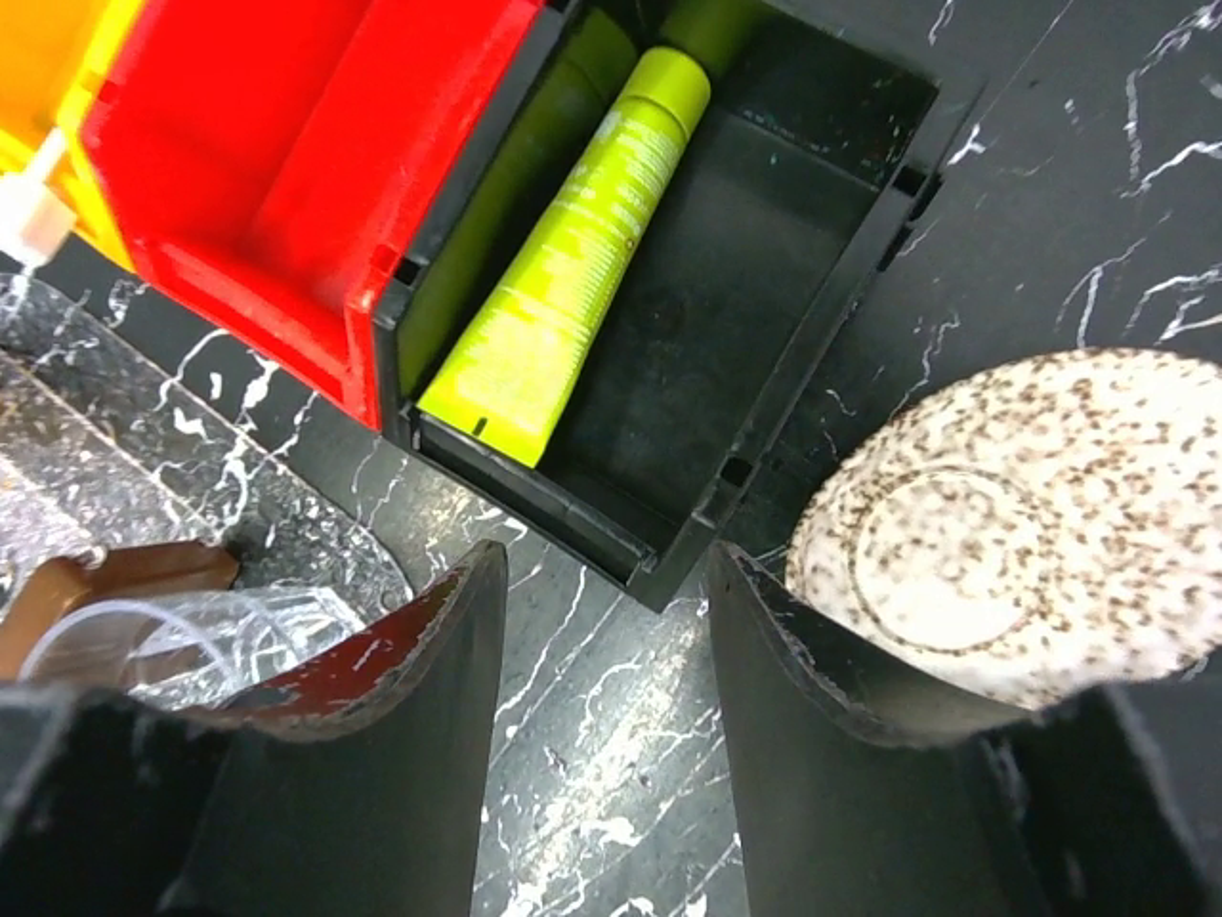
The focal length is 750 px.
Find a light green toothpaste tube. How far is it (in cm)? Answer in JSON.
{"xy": [503, 386], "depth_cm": 25.0}
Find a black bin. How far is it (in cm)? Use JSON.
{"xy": [808, 170], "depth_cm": 27.4}
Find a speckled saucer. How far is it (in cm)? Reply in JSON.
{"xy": [1020, 535], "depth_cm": 25.8}
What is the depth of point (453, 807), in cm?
9.9
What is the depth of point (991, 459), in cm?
26.0
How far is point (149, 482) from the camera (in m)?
0.32
